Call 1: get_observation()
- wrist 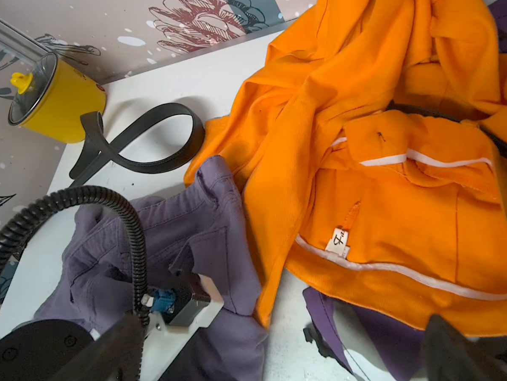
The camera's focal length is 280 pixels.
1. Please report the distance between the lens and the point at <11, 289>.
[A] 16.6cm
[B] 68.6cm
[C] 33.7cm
[B]
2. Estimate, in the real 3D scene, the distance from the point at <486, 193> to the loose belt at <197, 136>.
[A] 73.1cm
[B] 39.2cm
[B]
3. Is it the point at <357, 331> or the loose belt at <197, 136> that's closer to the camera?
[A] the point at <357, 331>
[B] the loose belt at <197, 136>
[A]
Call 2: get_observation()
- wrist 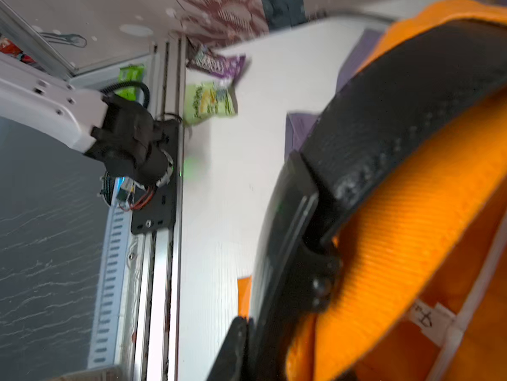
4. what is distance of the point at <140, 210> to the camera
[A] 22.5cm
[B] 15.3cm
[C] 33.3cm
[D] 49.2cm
[D]
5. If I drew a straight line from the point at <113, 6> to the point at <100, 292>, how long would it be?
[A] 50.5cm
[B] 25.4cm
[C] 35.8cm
[A]
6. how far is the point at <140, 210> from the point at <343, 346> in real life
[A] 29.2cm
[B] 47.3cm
[B]
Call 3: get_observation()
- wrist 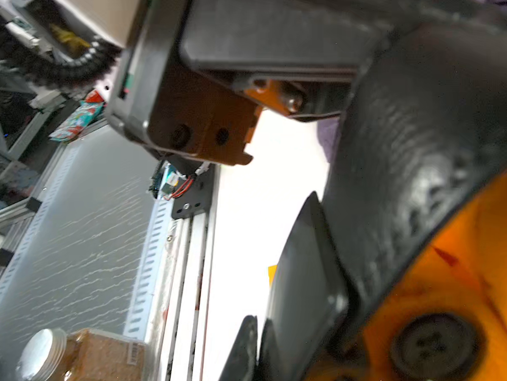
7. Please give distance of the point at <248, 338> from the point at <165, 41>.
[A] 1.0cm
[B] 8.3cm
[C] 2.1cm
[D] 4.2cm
[B]
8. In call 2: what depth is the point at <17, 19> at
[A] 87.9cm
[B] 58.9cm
[B]
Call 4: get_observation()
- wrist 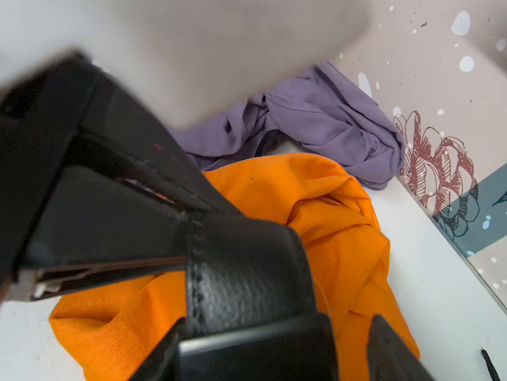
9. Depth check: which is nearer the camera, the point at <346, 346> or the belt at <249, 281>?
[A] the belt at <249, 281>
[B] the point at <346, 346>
[A]
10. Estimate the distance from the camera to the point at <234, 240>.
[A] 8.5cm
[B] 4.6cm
[A]
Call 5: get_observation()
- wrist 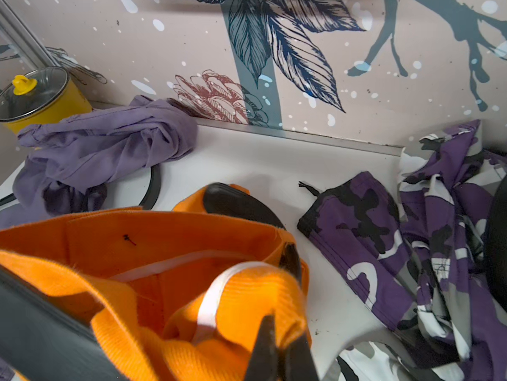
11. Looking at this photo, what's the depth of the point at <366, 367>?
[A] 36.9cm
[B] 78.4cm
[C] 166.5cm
[A]
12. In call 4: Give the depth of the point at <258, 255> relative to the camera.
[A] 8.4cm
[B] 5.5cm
[A]
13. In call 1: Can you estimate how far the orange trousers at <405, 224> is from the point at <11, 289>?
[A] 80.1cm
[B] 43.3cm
[A]
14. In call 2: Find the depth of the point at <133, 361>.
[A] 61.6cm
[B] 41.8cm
[B]
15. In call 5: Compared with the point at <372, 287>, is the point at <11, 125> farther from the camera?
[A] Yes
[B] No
[A]
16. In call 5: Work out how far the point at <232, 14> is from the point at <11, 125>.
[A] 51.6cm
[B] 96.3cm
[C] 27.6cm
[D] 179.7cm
[A]
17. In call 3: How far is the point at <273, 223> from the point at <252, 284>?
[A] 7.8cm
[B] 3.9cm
[A]
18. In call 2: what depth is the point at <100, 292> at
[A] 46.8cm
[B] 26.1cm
[A]
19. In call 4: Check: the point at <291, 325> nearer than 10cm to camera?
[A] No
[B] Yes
[B]
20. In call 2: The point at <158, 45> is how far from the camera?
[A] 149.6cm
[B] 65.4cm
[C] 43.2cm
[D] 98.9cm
[B]
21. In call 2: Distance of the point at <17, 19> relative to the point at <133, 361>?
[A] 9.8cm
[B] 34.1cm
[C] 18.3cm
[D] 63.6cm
[D]
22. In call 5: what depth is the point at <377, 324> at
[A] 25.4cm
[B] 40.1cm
[B]
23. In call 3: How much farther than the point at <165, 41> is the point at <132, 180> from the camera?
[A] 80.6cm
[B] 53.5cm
[B]
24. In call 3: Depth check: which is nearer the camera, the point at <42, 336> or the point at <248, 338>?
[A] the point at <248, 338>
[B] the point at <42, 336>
[A]
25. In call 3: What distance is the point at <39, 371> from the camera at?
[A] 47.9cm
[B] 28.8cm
[B]
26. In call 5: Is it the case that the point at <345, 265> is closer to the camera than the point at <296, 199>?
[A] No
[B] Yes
[B]
